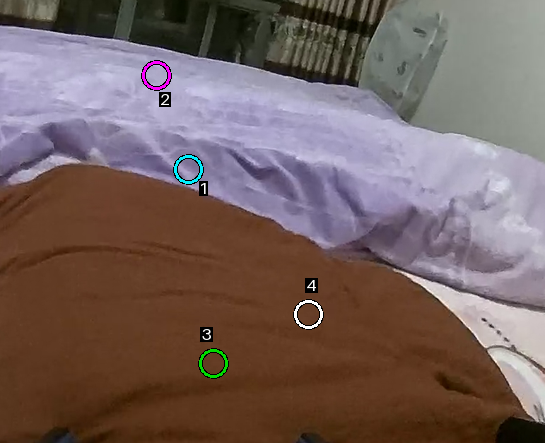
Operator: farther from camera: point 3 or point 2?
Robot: point 2
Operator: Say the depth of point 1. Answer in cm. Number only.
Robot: 48.7
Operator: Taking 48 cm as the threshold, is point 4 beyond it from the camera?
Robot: No
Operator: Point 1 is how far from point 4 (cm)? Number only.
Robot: 29.6
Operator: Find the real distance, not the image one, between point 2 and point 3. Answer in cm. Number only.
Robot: 57.0
